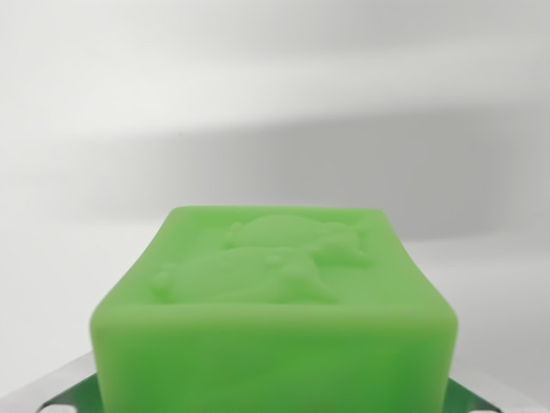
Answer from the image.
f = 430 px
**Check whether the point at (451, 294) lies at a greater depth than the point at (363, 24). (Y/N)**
Y

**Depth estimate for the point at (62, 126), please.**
It's 7.9 inches away.

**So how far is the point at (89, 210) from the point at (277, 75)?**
They're about 4.4 inches apart.

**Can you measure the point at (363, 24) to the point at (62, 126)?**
About 5.6 inches.

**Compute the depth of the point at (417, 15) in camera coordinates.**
I'd estimate 7.3 inches.

